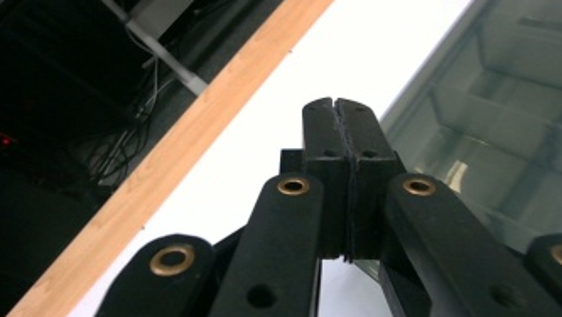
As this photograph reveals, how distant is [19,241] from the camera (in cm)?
118.2

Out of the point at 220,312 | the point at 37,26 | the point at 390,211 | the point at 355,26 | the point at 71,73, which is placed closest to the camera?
the point at 220,312

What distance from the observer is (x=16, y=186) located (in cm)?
116.8

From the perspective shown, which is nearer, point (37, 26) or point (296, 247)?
point (296, 247)

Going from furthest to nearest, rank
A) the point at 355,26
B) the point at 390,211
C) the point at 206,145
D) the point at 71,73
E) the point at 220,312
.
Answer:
1. the point at 71,73
2. the point at 206,145
3. the point at 355,26
4. the point at 390,211
5. the point at 220,312

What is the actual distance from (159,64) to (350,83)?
1.797m

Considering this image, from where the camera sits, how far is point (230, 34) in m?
1.739

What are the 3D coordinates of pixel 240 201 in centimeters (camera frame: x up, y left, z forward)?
(-3.2, 2.9, 27.7)

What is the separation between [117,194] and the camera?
1.295 feet

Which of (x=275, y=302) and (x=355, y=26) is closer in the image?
(x=275, y=302)

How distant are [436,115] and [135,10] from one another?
151.8 centimetres

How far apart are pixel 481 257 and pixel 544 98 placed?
179 mm

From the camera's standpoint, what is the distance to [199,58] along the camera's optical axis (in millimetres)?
1759

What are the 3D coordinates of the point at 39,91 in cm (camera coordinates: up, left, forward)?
(24.5, 87.7, 139.0)

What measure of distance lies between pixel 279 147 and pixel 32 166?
62.38 inches

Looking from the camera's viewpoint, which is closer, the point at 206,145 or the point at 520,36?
the point at 520,36

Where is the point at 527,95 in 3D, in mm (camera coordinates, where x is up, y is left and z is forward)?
(36, -139, 194)

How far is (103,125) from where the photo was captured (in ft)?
5.054

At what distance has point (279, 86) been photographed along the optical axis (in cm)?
31.9

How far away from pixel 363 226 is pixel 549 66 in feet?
0.546

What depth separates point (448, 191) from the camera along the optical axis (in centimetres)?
7.4

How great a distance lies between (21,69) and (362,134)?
59.64 inches

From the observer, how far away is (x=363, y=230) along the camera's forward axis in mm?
89
